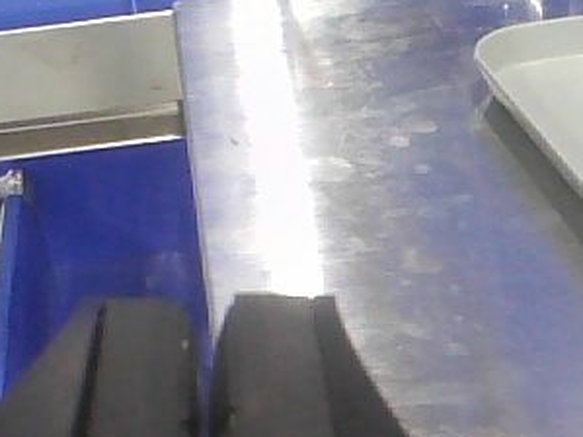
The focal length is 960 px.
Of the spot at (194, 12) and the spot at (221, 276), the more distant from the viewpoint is the spot at (194, 12).
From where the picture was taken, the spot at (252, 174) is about 401 millimetres away.
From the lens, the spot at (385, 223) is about 368 millimetres away.
